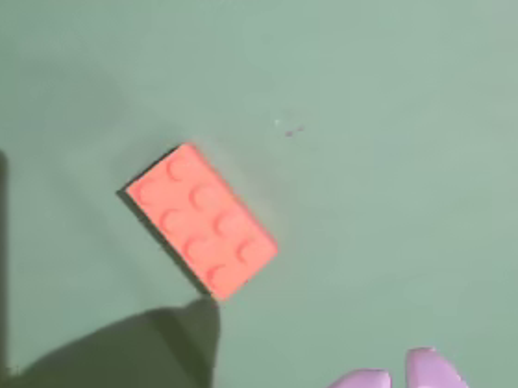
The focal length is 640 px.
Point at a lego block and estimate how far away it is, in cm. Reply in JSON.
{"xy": [208, 226], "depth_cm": 15.4}
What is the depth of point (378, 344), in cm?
16.2
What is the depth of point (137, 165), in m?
0.159
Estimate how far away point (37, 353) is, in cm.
15.3
